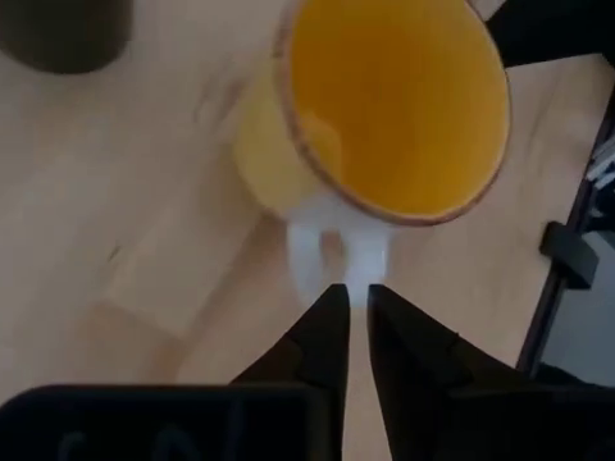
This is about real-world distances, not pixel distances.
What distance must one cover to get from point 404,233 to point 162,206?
135 mm

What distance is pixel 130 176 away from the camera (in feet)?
0.62

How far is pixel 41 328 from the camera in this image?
17.1 centimetres

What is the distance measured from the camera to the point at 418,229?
249mm

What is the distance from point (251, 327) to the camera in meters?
0.20

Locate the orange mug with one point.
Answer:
[391,109]

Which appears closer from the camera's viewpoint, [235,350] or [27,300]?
[27,300]

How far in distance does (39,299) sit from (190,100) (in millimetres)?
110

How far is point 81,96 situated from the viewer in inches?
7.27

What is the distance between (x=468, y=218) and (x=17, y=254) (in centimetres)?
24.2

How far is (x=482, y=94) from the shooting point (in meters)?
0.15

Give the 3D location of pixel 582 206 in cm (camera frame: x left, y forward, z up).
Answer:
(-21.4, 31.3, 1.8)

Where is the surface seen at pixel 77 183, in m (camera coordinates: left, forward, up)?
(0.098, 0.181, 0.020)

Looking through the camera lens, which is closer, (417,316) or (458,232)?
(417,316)

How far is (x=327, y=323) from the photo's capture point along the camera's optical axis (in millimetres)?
79

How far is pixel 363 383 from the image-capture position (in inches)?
8.86

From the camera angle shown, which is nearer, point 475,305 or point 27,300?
point 27,300

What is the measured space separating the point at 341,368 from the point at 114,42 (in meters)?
0.18
